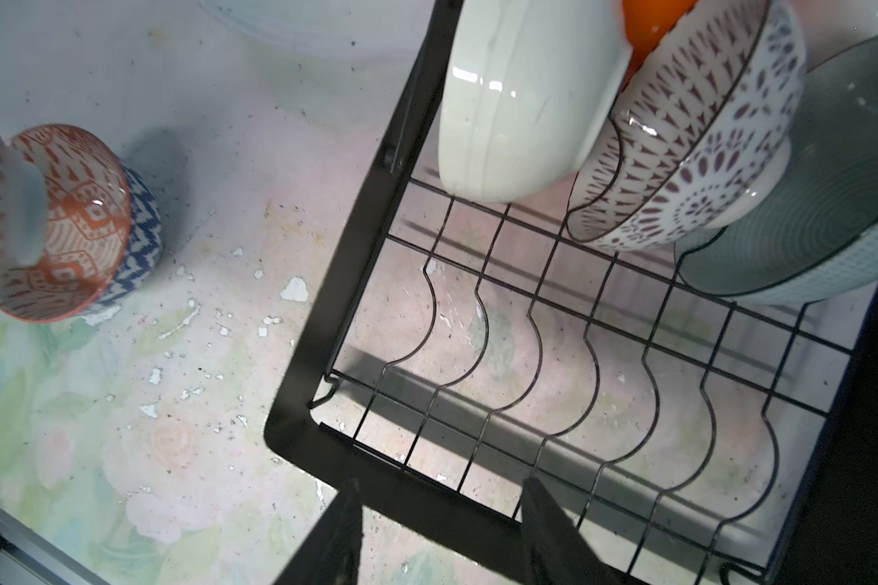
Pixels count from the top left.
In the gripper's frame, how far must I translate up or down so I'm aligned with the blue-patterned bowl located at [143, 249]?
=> up: 2.2 cm
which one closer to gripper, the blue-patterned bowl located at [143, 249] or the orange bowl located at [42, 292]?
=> blue-patterned bowl
